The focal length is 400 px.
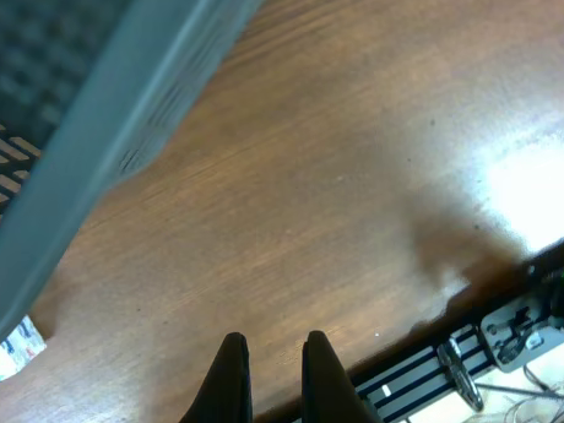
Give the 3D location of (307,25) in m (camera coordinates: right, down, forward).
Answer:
(0.023, -0.170, 0.362)

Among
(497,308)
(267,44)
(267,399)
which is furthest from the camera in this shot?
(497,308)

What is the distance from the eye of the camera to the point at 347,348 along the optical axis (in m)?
0.406

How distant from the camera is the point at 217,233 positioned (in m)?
0.382

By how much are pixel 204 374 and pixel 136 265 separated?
128 millimetres

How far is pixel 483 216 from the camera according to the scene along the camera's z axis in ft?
1.303

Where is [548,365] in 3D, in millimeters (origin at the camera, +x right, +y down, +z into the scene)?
(291, 169, 418)

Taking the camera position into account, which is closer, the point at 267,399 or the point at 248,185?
the point at 267,399

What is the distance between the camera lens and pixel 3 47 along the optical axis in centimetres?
32.5

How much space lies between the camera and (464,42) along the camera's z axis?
1.223 ft

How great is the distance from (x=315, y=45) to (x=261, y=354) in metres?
0.303

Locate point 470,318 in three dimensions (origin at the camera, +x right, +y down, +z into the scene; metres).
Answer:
(0.195, 0.110, 0.403)

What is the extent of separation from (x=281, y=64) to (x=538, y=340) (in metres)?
0.372

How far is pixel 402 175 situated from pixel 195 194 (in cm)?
20.0

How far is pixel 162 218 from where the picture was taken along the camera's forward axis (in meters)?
0.377

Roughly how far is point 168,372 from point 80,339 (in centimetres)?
9.0

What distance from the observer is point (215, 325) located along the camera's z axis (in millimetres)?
394

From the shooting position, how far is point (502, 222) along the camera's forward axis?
399mm

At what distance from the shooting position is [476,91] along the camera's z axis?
380mm

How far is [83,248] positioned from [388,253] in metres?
0.292

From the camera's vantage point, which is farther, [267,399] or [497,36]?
[497,36]

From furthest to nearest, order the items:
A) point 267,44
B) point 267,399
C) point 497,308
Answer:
point 497,308 > point 267,44 > point 267,399

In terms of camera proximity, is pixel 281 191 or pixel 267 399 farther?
pixel 281 191
